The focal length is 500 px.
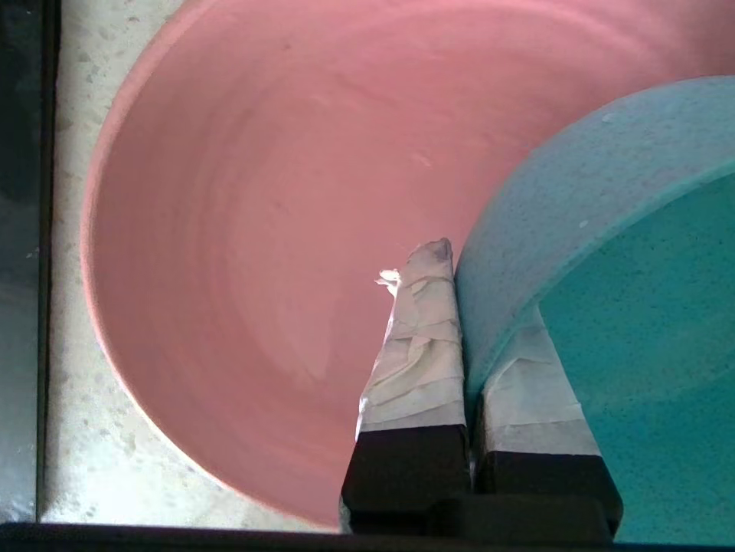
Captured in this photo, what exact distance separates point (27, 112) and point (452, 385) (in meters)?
0.178

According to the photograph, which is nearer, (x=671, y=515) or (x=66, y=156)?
(x=671, y=515)

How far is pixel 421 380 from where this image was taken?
0.299 ft

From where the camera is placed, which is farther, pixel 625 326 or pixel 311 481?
pixel 311 481

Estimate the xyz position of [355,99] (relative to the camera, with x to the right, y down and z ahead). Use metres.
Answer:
(-0.004, -0.064, 0.181)

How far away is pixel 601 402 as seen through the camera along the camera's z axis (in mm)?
167

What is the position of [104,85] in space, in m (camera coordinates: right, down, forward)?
(-0.092, -0.067, 0.183)

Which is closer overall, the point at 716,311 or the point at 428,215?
the point at 716,311

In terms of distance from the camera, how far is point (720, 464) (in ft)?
0.488

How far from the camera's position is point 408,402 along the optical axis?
0.088 metres

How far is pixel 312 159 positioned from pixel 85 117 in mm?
81

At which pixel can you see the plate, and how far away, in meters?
(261, 192), 0.191 meters

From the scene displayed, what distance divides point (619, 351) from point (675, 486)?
46 mm

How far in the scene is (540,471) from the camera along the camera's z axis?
3.00 inches

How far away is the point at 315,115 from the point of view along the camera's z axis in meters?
0.183

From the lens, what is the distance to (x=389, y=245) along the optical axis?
0.201m

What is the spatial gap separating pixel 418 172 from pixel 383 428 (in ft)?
0.429

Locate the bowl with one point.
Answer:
(682, 307)

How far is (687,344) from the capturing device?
159mm
